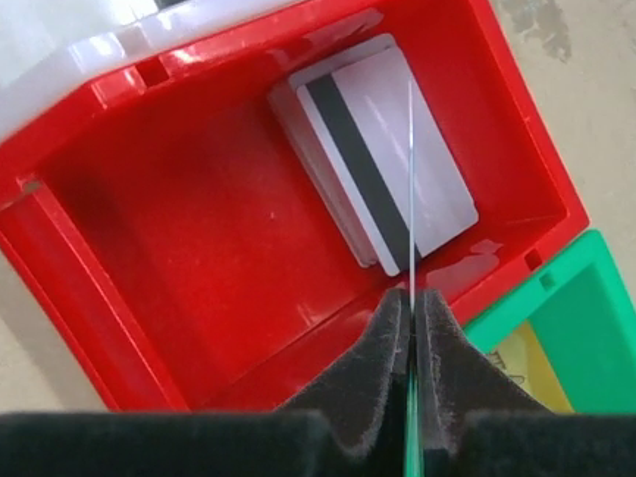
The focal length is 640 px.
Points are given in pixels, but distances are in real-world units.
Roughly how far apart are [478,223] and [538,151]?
5.7 centimetres

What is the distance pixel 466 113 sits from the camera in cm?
25.6

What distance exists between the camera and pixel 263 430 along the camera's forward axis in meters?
0.034

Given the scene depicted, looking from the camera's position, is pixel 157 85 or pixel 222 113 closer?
pixel 157 85

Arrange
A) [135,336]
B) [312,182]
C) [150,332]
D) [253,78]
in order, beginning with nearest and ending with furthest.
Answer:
1. [135,336]
2. [253,78]
3. [150,332]
4. [312,182]

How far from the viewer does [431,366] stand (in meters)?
0.094

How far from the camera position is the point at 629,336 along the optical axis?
24.7cm

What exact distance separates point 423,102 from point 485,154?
0.037 metres

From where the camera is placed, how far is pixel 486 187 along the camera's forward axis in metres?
0.269

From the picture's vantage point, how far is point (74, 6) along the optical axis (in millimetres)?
251

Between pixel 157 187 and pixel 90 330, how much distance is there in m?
0.067

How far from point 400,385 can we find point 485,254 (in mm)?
166

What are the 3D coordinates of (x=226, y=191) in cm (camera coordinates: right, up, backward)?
(-3.5, 1.9, -26.6)

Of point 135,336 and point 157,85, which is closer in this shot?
point 157,85

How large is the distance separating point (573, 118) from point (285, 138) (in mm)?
174

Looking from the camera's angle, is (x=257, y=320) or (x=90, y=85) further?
(x=257, y=320)

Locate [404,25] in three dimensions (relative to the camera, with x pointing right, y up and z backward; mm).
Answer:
(36, 87, -258)

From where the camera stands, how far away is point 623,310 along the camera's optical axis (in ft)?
0.801

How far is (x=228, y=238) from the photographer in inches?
10.43

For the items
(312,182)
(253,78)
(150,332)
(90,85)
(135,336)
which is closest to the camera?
(90,85)

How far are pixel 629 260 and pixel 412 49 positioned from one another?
19.1 cm

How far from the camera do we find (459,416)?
0.246 ft

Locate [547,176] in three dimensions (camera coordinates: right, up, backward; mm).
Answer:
(88, 24, -236)
